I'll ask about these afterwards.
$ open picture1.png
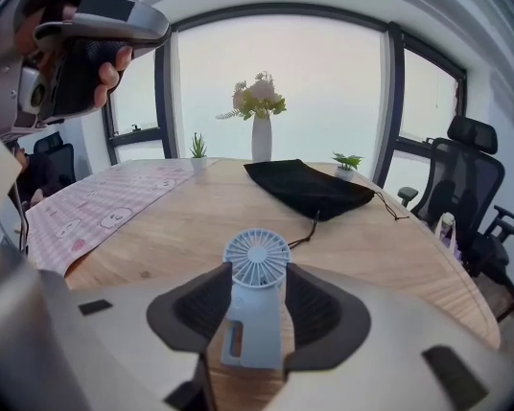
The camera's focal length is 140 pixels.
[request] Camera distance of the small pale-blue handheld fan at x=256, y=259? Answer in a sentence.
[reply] The range from the camera to the small pale-blue handheld fan at x=256, y=259 is 14.4 centimetres.
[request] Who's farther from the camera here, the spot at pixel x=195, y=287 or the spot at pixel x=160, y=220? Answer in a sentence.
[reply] Of the spot at pixel x=195, y=287 and the spot at pixel x=160, y=220, the more remote from the camera is the spot at pixel x=160, y=220.
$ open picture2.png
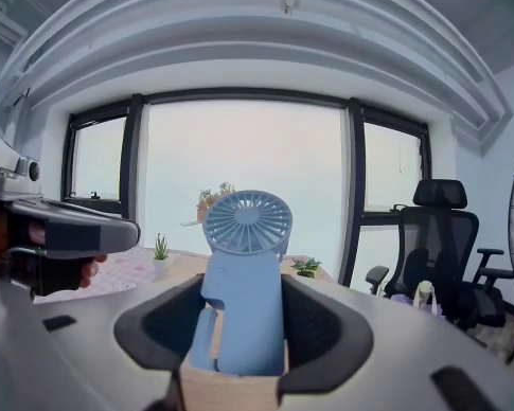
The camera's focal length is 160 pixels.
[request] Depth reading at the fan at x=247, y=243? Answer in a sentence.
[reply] From the viewpoint of this photo, the fan at x=247, y=243 is 10.4 centimetres away.
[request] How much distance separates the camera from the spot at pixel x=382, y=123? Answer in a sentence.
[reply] In this image, the depth of the spot at pixel x=382, y=123 is roughly 108.2 centimetres.
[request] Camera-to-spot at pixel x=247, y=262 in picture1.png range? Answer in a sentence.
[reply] Looking through the camera, the spot at pixel x=247, y=262 in picture1.png is about 14.2 centimetres away.
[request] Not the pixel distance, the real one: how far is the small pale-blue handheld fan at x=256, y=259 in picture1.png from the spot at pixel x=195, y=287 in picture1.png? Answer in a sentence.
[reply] The actual distance between the small pale-blue handheld fan at x=256, y=259 in picture1.png and the spot at pixel x=195, y=287 in picture1.png is close to 8.4 centimetres.
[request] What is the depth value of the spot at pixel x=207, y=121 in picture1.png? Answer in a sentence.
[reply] The camera sees the spot at pixel x=207, y=121 in picture1.png at a depth of 98.8 centimetres.
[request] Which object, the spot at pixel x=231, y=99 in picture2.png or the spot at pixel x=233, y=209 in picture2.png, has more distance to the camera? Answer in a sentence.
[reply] Checking the spot at pixel x=231, y=99 in picture2.png against the spot at pixel x=233, y=209 in picture2.png, the farther from the camera turns out to be the spot at pixel x=231, y=99 in picture2.png.
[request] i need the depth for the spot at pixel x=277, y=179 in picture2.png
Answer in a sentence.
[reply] The z-distance from the camera to the spot at pixel x=277, y=179 in picture2.png is 114.8 centimetres.
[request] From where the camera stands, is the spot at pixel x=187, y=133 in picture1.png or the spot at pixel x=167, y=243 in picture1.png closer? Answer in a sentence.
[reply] Between the spot at pixel x=187, y=133 in picture1.png and the spot at pixel x=167, y=243 in picture1.png, the one closer to the camera is the spot at pixel x=167, y=243 in picture1.png.
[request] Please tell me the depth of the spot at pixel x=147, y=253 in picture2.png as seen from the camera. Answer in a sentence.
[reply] The spot at pixel x=147, y=253 in picture2.png lies at roughly 64.8 centimetres from the camera.
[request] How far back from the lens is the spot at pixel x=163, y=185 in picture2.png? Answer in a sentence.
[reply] The camera is separated from the spot at pixel x=163, y=185 in picture2.png by 109.6 centimetres.
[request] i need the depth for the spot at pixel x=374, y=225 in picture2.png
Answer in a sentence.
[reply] Relative to the camera, the spot at pixel x=374, y=225 in picture2.png sits at a depth of 115.8 centimetres.
